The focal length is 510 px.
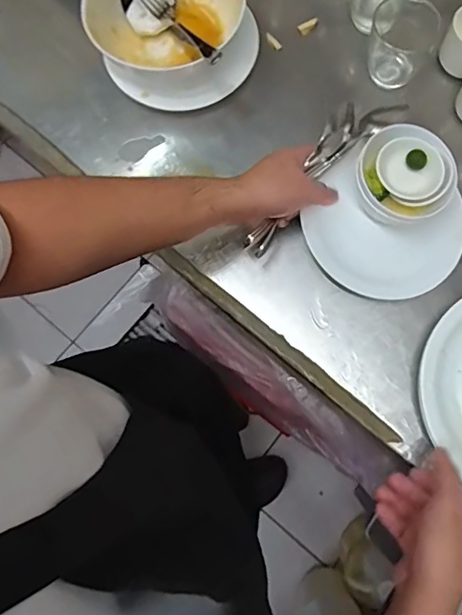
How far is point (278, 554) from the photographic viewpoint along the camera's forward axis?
4.481 ft

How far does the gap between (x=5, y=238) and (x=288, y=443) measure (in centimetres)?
117.6

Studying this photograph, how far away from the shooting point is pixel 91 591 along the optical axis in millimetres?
225

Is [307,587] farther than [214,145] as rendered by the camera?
Yes

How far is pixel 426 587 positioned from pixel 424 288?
0.924 feet

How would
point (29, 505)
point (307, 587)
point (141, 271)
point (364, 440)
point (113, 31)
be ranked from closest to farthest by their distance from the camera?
1. point (29, 505)
2. point (113, 31)
3. point (364, 440)
4. point (307, 587)
5. point (141, 271)

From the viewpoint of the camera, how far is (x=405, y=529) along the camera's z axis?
0.502 metres

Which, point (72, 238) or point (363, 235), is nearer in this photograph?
point (72, 238)

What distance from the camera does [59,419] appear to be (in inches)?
9.47

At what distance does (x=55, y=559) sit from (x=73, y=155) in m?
0.519

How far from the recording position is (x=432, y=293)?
55.3 cm

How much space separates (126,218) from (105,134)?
0.776ft

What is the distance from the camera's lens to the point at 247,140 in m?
0.687

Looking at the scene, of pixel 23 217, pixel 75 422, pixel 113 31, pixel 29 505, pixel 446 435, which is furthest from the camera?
pixel 113 31

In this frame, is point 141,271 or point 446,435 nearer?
point 446,435

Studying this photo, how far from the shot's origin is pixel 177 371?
3.444 ft

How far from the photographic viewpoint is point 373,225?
55.5 centimetres

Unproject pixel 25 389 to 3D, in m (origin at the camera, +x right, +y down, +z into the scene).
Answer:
(-0.084, 0.032, 0.230)

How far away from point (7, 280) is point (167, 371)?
635 millimetres

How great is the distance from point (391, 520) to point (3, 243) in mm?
428

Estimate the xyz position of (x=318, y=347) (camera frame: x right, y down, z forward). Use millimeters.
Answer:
(99, 42, 561)

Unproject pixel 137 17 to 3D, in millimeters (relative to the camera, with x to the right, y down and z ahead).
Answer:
(-117, -362, 605)

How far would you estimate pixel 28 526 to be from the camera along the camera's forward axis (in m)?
0.206
